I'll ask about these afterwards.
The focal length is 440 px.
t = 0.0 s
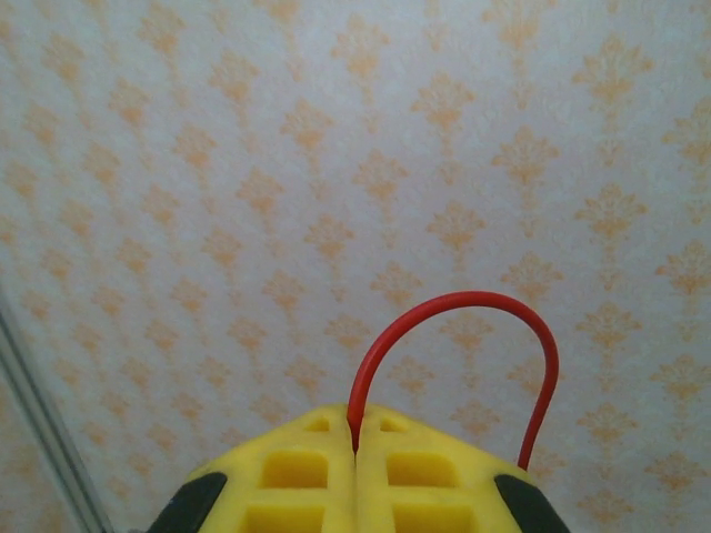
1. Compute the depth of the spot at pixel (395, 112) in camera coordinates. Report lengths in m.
0.428 m
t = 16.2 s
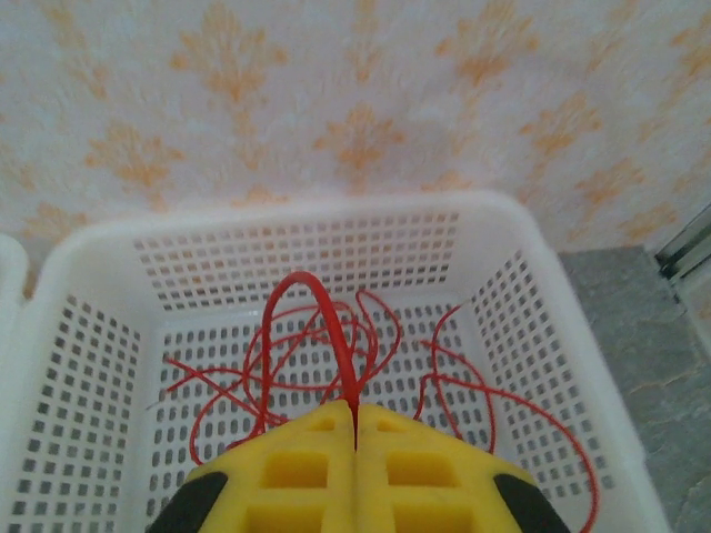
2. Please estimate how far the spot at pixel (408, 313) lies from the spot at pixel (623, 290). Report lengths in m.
0.215 m
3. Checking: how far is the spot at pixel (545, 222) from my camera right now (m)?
0.397 m
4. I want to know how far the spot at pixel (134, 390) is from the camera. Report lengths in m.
0.327 m
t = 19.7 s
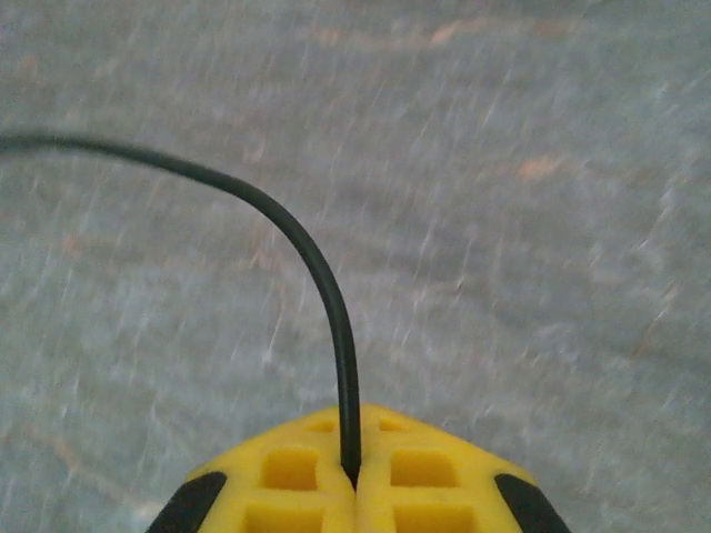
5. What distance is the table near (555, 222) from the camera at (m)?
0.209 m
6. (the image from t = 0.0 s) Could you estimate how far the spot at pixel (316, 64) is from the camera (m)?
0.433 m
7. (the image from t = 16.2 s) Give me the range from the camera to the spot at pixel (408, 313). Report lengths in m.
0.387 m
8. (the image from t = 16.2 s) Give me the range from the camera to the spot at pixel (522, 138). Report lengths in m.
0.306 m
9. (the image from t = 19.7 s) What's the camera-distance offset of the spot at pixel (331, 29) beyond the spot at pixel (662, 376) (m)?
0.113 m
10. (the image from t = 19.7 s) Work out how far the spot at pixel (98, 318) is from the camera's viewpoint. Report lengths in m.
0.233 m
